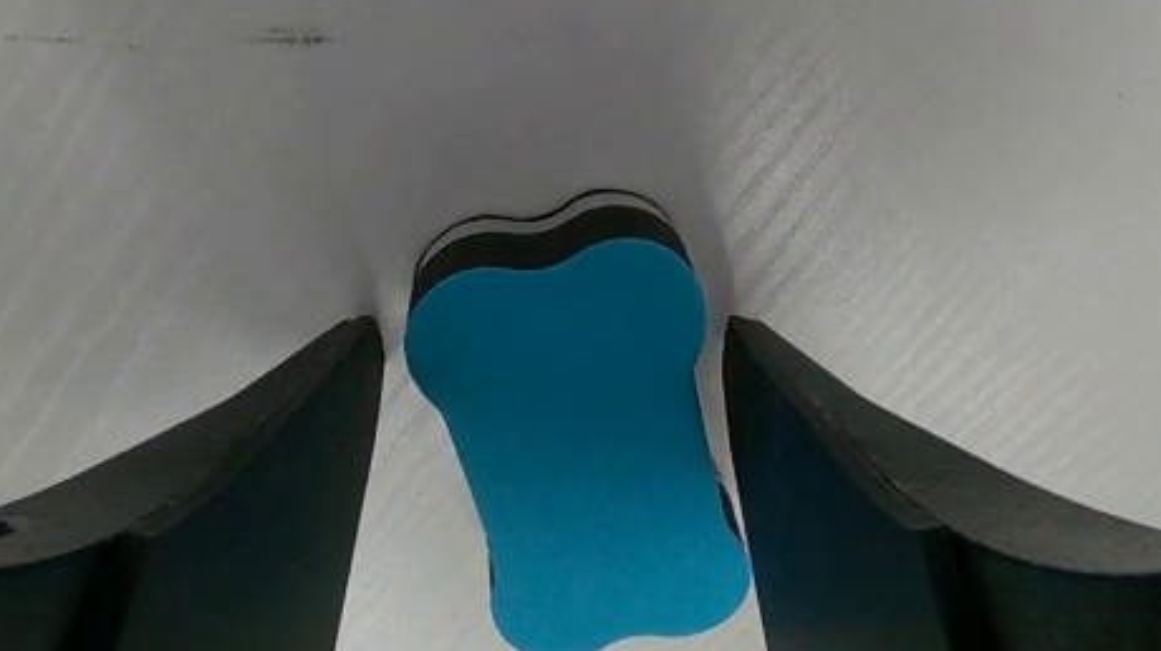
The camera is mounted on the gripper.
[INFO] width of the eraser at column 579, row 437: 3.5 cm
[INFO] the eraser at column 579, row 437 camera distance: 13.9 cm
